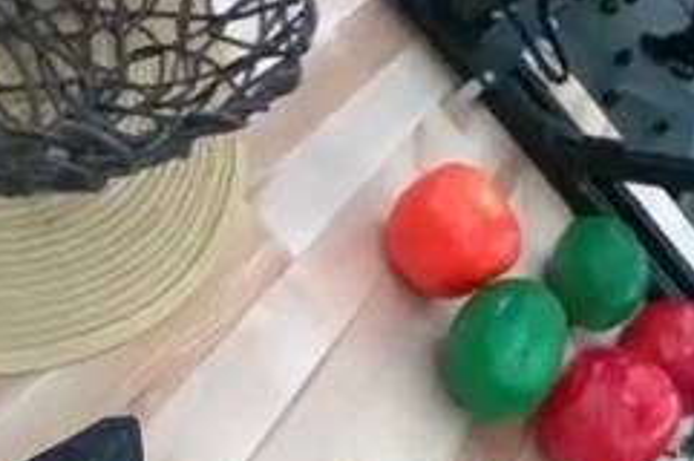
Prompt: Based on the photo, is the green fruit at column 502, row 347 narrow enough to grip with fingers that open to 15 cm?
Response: yes

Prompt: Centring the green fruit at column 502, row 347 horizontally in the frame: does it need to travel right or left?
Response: left

